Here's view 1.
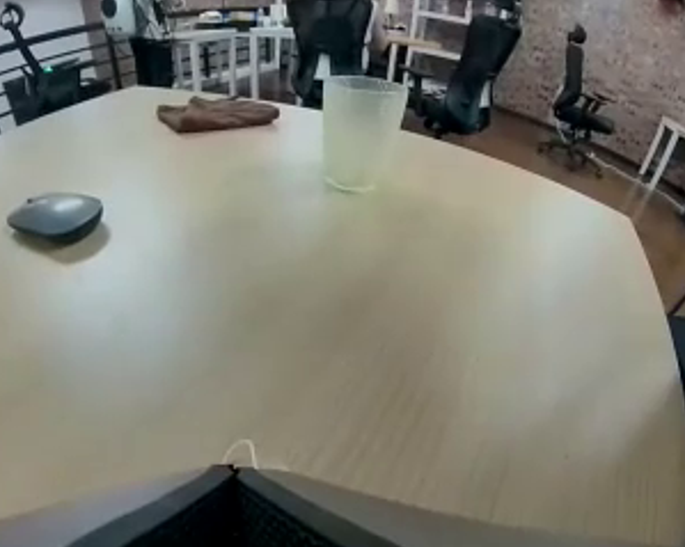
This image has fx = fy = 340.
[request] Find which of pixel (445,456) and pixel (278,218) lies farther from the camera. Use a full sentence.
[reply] Of pixel (445,456) and pixel (278,218), the one farther from the camera is pixel (278,218).
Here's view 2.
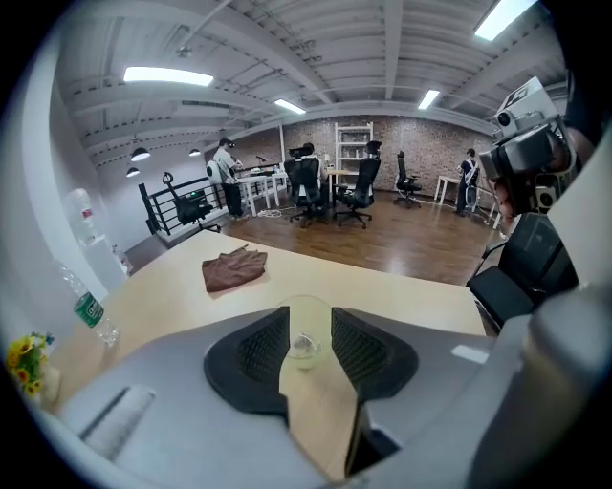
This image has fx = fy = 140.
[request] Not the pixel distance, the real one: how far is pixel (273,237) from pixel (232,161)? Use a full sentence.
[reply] In the real scene, pixel (273,237) and pixel (232,161) are separated by 152.6 cm, point to point.
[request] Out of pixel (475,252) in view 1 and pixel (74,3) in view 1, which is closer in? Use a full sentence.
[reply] Pixel (475,252) in view 1 and pixel (74,3) in view 1 differ in depth, and the closer of them is pixel (475,252) in view 1.
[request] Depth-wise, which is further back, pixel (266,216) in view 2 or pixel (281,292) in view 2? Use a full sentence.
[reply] Seen from the camera, of pixel (266,216) in view 2 and pixel (281,292) in view 2 the further one is pixel (266,216) in view 2.
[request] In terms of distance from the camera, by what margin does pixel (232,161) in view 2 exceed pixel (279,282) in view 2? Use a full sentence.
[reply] Along the optical axis, pixel (232,161) in view 2 is offset behind pixel (279,282) in view 2 by 180.7 cm.
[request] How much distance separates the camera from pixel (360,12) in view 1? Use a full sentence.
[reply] The camera sees pixel (360,12) in view 1 at a depth of 187.0 cm.
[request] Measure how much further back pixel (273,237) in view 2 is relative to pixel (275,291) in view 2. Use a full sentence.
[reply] The depth of pixel (273,237) in view 2 minus the depth of pixel (275,291) in view 2 comes out to 179.5 cm.
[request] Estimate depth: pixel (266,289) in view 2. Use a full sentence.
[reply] The camera is separated from pixel (266,289) in view 2 by 30.6 cm.
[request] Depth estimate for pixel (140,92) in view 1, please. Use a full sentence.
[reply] Pixel (140,92) in view 1 lies at roughly 64.0 cm from the camera.
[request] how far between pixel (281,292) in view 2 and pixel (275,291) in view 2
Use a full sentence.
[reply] The distance of pixel (281,292) in view 2 from pixel (275,291) in view 2 is about 1.3 cm.
